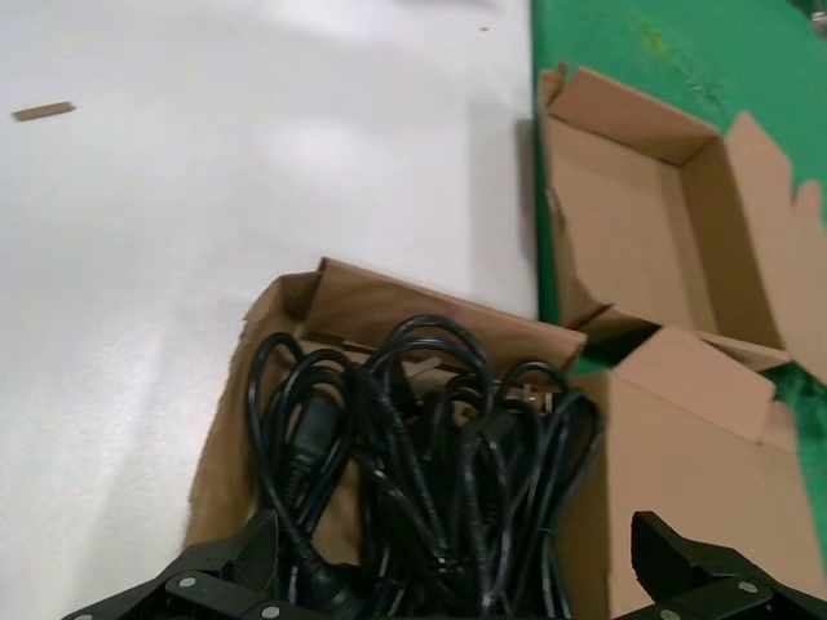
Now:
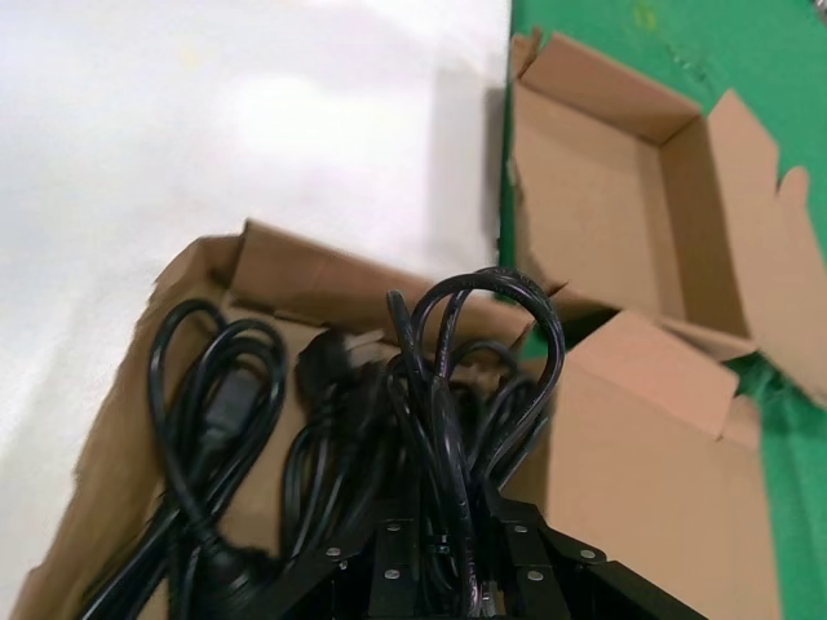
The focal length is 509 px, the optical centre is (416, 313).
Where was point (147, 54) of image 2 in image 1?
[209, 106]
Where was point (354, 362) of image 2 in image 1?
[417, 389]
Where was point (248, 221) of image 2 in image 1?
[324, 260]
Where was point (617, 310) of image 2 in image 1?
[658, 326]
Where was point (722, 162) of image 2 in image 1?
[742, 180]
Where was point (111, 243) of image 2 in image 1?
[191, 283]
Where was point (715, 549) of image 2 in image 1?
[765, 553]
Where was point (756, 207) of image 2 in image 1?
[776, 221]
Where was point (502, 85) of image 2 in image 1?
[529, 116]
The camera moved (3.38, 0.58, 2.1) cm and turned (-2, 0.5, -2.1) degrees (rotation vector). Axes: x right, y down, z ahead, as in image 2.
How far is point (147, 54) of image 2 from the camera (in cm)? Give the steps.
Match in image 1: (209, 106)
Lens distortion: small
With the camera's turn undone = (209, 106) rotated by (2, -0.5, 2.1) degrees = (209, 76)
Shift in x = 209 − 147 = 62 px
Pixels from centre = 209 − 416 = -207 px
Depth = (focal length × move right − pixels from centre × move ahead) ÷ shift = (509 × 3.38 − (-207) × 2.1) ÷ 62 = (1720.42 − (-434.7)) ÷ 62 = 2155.12 ÷ 62 = 34.8 cm
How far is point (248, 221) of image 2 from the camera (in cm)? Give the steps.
Match in image 1: (324, 260)
Lens distortion: small
With the camera's turn undone = (324, 260) rotated by (2, -0.5, 2.1) degrees = (321, 238)
Shift in x = 321 − 248 = 73 px
Pixels from centre = 321 − 416 = -95 px
Depth = (focal length × move right − pixels from centre × move ahead) ÷ shift = (509 × 3.38 − (-95) × 2.1) ÷ 73 = (1720.42 − (-199.5)) ÷ 73 = 1919.92 ÷ 73 = 26.3 cm
